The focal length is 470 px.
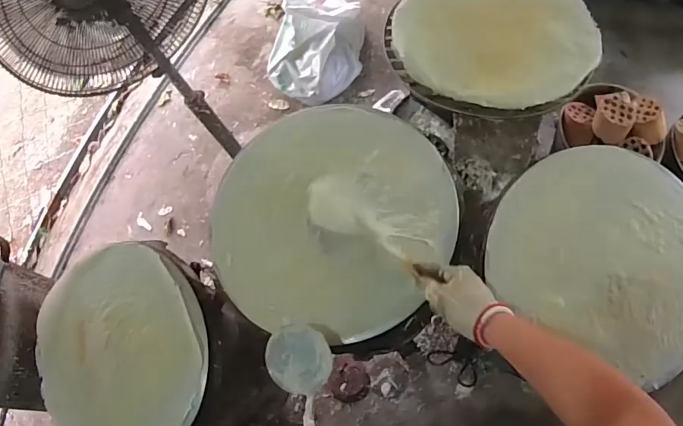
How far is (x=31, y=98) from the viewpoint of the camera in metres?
2.513

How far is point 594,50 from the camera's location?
2.317ft

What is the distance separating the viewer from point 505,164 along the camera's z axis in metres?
1.056

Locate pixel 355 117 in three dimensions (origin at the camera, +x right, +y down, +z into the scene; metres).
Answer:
(0.023, -0.159, 0.767)

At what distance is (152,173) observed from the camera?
5.966 feet

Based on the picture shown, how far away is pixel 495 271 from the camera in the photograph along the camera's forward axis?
2.091ft

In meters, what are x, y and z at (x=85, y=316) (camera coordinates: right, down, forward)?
(-0.458, 0.185, 0.725)

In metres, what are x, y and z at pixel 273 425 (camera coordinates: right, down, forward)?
(-0.184, 0.549, 1.109)

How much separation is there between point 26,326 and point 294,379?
2.162 feet

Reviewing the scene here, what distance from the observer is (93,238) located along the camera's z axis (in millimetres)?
1777

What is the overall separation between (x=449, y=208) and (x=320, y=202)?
19.5cm

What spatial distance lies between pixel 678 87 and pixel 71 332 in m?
2.216

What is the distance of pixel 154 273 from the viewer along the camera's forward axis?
726 millimetres

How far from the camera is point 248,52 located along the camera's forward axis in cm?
201.7

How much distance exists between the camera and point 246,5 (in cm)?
214.3
